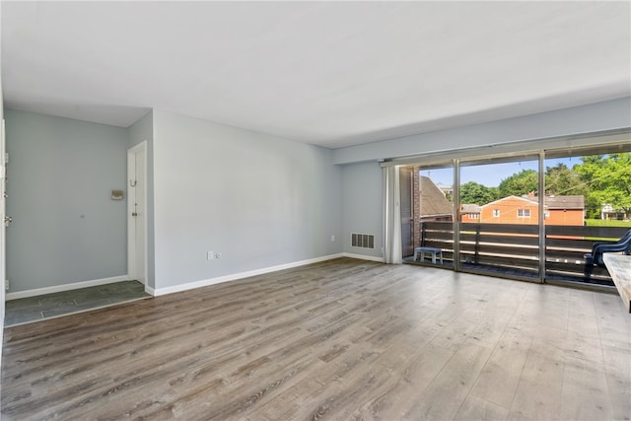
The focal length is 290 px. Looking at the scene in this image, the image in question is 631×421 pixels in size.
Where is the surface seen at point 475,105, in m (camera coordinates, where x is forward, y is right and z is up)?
(3.71, 2.07, 1.35)

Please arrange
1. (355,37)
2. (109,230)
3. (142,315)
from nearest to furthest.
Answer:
1. (355,37)
2. (142,315)
3. (109,230)

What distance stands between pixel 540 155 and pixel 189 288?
5.60 metres

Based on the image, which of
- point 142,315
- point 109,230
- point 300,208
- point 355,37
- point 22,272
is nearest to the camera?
point 355,37

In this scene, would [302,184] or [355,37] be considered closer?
[355,37]

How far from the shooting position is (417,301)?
3607mm

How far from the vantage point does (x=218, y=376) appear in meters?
2.04

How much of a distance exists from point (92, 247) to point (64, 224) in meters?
0.48

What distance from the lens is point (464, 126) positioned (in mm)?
4648

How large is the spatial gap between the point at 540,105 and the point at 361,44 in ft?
9.41

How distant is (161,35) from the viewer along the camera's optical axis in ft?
7.06

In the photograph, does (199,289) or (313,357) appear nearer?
(313,357)

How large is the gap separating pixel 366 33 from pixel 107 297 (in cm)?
426

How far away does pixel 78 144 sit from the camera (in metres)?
4.18

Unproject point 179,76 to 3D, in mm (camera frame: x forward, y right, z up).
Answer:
(2834, -1335, 1320)

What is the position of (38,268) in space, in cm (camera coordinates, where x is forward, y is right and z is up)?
(386, -371, -78)

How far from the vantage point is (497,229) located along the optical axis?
4895 mm

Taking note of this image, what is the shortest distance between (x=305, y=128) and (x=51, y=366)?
13.4 feet

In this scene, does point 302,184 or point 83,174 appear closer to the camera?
point 83,174

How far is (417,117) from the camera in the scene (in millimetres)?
4215

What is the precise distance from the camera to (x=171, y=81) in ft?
9.65

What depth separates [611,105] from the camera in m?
3.53

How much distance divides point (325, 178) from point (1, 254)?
5.02 metres
